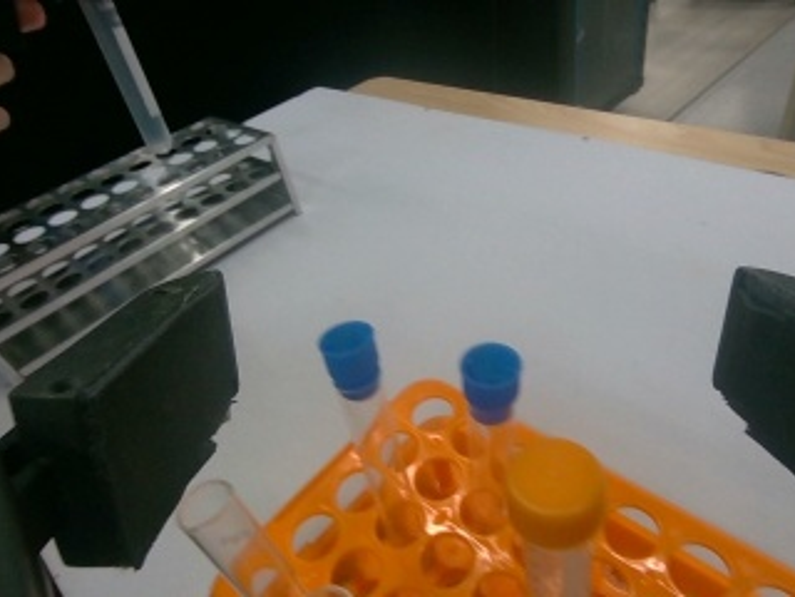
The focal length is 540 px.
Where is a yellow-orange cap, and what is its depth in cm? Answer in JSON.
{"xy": [555, 478], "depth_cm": 11.0}
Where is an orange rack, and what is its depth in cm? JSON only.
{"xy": [423, 546], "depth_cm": 18.8}
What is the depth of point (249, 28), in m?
1.057
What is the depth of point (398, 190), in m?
0.479
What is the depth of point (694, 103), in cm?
209.2
